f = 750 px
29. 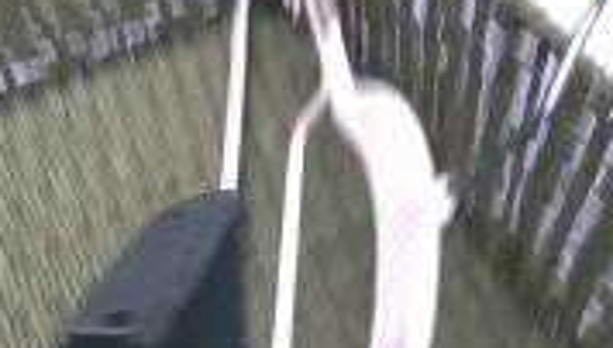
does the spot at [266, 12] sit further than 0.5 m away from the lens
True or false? false
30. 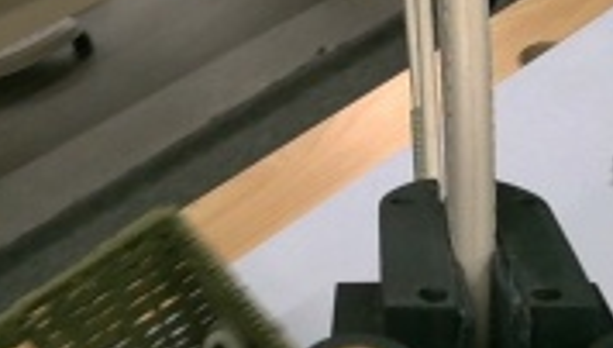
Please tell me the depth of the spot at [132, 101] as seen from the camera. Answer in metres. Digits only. 1.802
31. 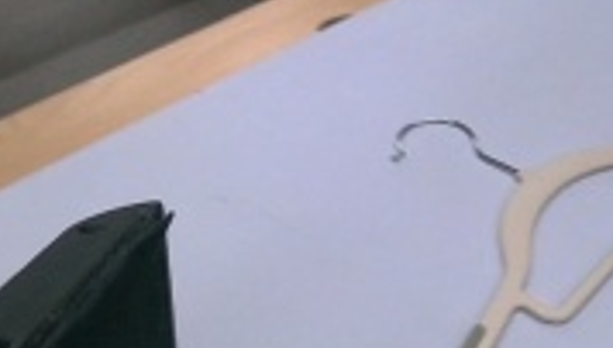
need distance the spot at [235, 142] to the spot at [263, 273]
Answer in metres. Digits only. 0.107
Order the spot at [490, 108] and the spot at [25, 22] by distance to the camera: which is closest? spot at [490, 108]
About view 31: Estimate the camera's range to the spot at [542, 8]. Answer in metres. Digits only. 0.551
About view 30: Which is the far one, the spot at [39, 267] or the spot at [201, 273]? spot at [39, 267]
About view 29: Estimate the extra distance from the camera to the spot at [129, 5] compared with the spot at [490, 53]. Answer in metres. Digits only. 0.128
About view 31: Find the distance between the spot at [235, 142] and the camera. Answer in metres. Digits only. 0.450
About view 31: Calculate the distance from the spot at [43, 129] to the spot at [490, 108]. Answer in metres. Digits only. 0.291
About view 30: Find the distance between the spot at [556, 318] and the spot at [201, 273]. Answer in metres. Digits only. 0.321
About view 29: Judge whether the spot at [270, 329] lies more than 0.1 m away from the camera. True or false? true
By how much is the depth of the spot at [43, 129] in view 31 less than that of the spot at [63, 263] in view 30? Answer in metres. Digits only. 0.944
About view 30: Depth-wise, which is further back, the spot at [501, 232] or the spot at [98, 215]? spot at [98, 215]
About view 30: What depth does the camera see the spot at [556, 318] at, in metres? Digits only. 0.076
